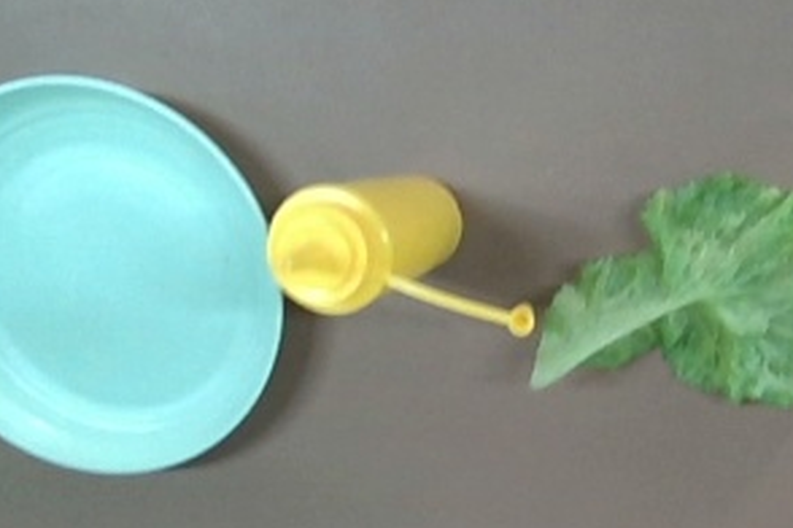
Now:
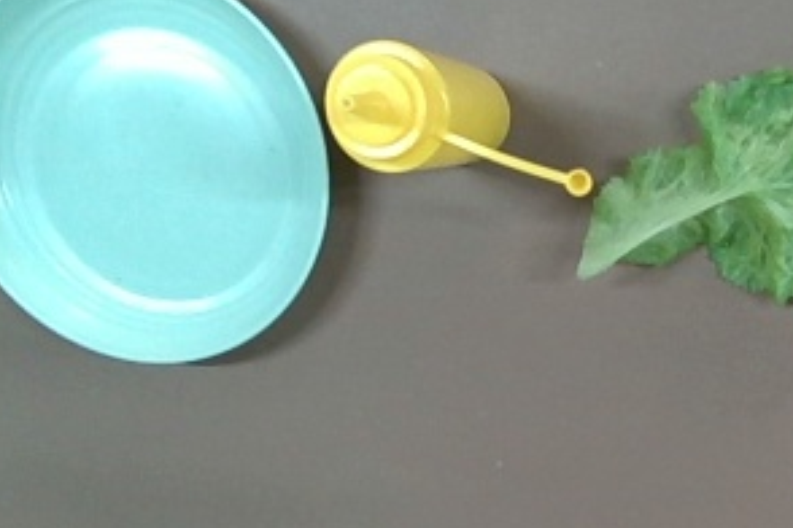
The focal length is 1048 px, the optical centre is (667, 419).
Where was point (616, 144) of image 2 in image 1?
[569, 249]
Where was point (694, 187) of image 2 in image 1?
[645, 295]
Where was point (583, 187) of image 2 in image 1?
[526, 325]
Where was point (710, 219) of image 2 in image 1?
[663, 324]
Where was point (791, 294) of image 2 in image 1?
[745, 396]
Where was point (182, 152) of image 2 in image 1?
[136, 264]
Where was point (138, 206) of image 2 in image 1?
[94, 317]
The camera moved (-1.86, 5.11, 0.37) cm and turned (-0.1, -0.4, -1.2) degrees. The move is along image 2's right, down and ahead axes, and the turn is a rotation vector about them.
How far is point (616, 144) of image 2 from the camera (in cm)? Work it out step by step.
Same point in image 1: (569, 249)
Lens distortion: small
Corrected for the turn = (569, 249) rotated by (0.1, 0.4, 1.2) degrees = (580, 245)
Disparity in y = 245 - 144 = 101 px
Pixels from centre = 245 - 419 = -174 px
Depth = (focal length * move down - pixels from centre * move ahead) / disparity = (1048 * 5.11 - (-174) * 0.37) / 101 = (5355.28 - (-64.38)) / 101 = 5419.66 / 101 = 53.7 cm
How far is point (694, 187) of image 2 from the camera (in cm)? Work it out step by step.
Same point in image 1: (645, 295)
Lens distortion: small
Corrected for the turn = (645, 295) rotated by (0.1, 0.4, 1.2) degrees = (655, 293)
Disparity in y = 293 - 187 = 106 px
Pixels from centre = 293 - 419 = -126 px
Depth = (focal length * move down - pixels from centre * move ahead) / disparity = (1048 * 5.11 - (-126) * 0.37) / 106 = (5355.28 - (-46.62)) / 106 = 5401.9 / 106 = 51.0 cm
